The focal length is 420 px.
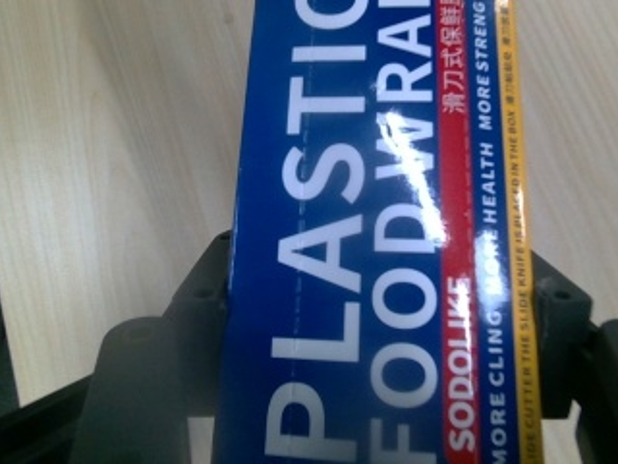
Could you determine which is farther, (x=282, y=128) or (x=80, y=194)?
(x=80, y=194)

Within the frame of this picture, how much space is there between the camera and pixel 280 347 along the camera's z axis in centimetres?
6.1

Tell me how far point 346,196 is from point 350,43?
0.026 meters

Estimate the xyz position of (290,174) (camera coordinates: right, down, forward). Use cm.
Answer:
(-0.3, -0.9, 6.5)

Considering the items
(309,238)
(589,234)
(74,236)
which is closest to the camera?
(309,238)

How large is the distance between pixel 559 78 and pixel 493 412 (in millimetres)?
208

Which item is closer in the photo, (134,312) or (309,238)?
(309,238)

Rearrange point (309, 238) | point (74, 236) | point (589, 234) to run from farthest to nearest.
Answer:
point (74, 236) > point (589, 234) > point (309, 238)

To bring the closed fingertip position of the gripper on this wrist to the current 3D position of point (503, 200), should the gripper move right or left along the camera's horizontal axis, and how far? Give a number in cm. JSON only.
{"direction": "right", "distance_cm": 1.6}

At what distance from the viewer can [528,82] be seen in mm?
209

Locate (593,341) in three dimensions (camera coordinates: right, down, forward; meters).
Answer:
(0.045, 0.017, 0.065)

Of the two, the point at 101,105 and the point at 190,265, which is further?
the point at 101,105

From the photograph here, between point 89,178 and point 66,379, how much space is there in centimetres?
9.9

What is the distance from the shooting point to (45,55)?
0.235 metres

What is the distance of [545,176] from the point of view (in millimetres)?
199

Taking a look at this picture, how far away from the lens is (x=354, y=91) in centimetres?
6.7

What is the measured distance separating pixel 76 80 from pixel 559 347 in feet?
0.835

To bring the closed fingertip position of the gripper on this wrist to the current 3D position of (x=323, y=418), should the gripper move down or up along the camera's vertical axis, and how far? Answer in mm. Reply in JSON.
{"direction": "down", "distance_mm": 19}

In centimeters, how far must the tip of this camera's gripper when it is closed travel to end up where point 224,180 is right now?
11.9

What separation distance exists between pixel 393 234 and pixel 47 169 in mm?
221

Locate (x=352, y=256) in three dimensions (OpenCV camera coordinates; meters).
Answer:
(0.006, 0.004, 0.062)

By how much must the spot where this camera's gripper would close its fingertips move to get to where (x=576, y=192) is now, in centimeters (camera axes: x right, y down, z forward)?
(11.6, -2.5, 8.4)

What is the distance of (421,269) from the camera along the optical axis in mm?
61

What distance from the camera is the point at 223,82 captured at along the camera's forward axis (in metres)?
0.223

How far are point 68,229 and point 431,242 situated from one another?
208mm

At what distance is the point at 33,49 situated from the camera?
0.776 feet

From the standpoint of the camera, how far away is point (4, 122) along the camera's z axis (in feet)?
0.754
